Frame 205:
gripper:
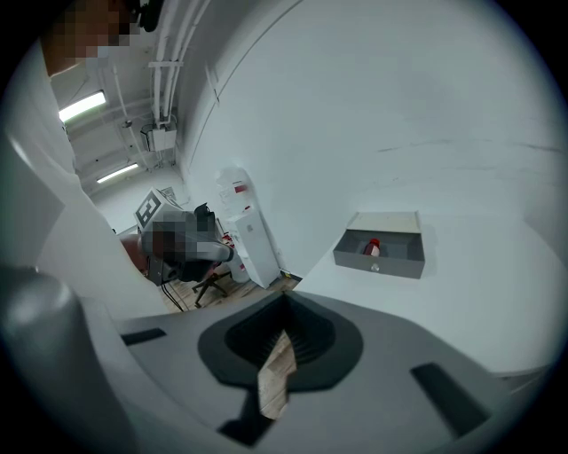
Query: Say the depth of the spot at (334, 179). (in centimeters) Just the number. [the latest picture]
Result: 64.5
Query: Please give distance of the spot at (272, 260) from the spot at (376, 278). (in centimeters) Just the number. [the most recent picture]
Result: 114.2
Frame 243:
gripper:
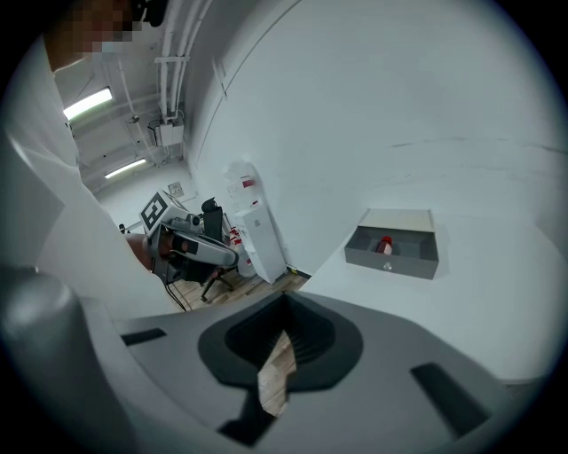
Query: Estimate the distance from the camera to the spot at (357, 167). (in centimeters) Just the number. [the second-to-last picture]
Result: 54.6
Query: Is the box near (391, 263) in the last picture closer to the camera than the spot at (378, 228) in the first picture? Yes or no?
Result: Yes.
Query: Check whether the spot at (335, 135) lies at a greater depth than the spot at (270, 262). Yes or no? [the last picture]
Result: No.
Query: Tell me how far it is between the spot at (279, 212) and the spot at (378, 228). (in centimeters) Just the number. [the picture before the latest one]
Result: 76.1
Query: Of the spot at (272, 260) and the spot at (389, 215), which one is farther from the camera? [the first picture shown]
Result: spot at (272, 260)
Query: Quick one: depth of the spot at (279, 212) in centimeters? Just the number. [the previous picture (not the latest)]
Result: 103.4
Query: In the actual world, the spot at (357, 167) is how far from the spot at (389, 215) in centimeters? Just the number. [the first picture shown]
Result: 28.3
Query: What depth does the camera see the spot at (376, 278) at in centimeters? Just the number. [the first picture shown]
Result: 27.1
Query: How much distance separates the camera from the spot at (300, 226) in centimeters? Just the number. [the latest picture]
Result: 101.2
